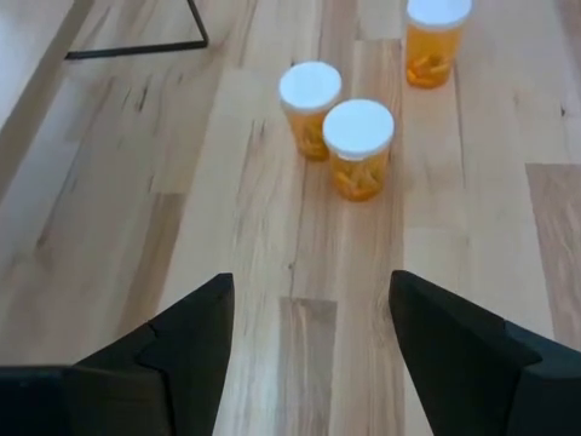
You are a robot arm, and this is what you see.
Input: Depth of pixel column 553, row 127 from the viewer?
Output: ~12.2 inches.
Input: Which has the larger depth value, pixel column 358, row 300 or pixel column 196, row 191?
Output: Pixel column 196, row 191.
Input: Is pixel column 448, row 93 in front of pixel column 333, row 267, as seen from the camera? True or false?
Output: False.
Input: Need to know the nearer one: pixel column 346, row 369 or pixel column 248, row 248.
Output: Pixel column 346, row 369.
